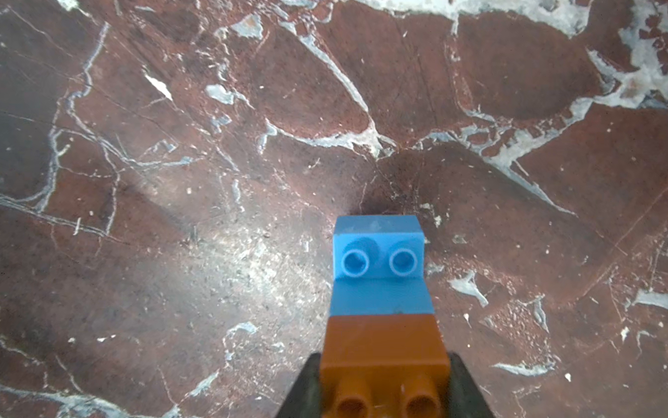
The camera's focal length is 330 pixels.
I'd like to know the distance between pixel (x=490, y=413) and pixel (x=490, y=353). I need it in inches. 5.3 in.
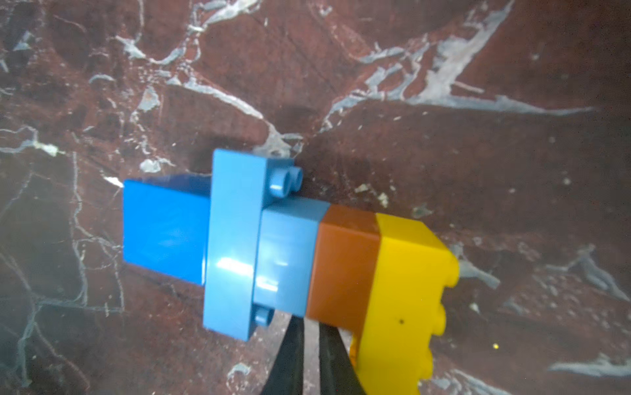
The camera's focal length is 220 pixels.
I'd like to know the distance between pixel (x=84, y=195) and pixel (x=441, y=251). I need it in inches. 7.4 in.
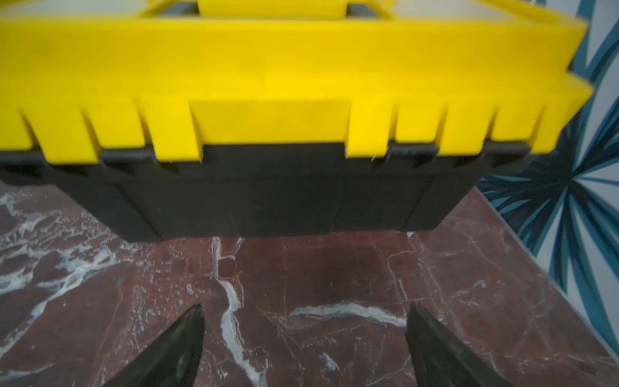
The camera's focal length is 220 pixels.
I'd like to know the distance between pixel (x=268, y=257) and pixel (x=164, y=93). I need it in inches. 6.4 in.
